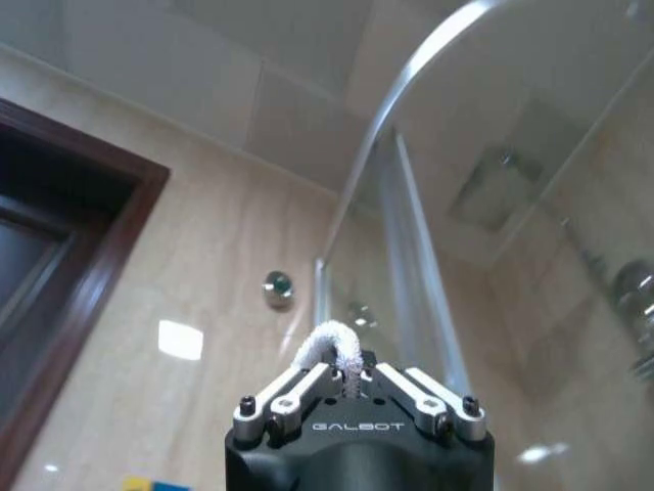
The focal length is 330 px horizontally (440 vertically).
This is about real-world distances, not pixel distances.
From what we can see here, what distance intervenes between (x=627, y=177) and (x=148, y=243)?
1.416 meters

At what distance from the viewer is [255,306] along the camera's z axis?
91.5 cm

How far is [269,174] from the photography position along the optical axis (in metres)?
1.221

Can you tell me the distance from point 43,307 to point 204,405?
0.447 metres

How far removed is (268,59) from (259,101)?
111 millimetres

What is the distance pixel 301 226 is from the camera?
115.0 centimetres

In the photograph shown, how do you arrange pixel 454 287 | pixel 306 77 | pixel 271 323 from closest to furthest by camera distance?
pixel 271 323 < pixel 306 77 < pixel 454 287

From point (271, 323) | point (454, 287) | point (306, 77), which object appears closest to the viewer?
point (271, 323)

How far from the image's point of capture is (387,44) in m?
1.050

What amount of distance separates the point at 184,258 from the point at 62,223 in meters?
0.356

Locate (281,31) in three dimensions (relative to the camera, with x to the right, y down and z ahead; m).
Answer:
(-0.157, -0.507, 1.026)

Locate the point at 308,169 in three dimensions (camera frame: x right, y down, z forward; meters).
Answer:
(-0.090, -0.226, 1.254)

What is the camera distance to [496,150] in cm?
114.7

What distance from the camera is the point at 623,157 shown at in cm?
104.2

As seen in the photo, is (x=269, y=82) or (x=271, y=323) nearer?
(x=271, y=323)

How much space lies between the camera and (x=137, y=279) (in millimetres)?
814

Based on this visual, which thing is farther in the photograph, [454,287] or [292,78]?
[454,287]

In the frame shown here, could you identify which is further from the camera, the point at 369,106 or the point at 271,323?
the point at 369,106

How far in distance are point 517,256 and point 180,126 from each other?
1330 mm

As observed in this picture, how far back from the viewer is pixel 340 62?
107.8 cm

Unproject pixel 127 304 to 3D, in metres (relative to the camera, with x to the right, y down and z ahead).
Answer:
(-0.485, 0.099, 0.777)

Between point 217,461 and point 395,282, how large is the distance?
468 millimetres

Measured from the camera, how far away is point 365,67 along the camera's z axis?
1.085 metres
